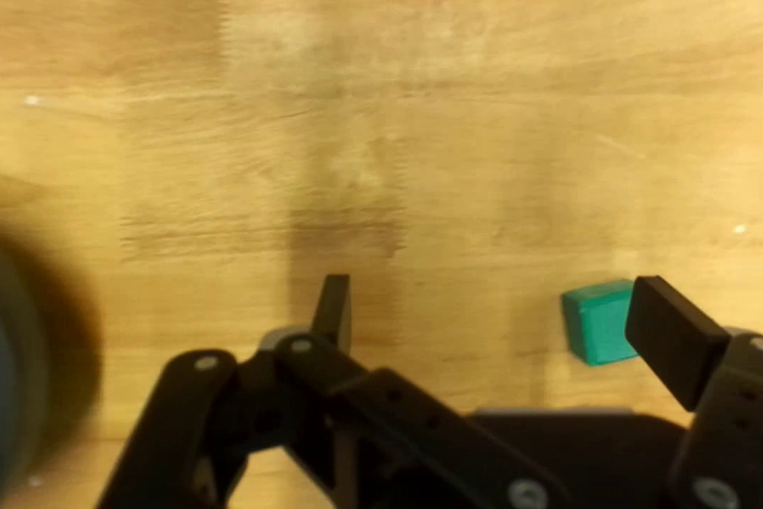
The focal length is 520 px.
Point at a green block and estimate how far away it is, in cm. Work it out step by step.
Pixel: (596, 305)
Edges: (595, 285), (609, 362)
Apparent size = sqrt((609 - 595)**2 + (362 - 285)**2) = 78 px
Real size ~ 3.7 cm
Distance = focal length * real size / apparent size = 520 * 3.7 / 78 = 24.7 cm
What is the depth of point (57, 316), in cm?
25.2
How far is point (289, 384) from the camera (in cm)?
10.8
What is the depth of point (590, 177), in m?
0.258
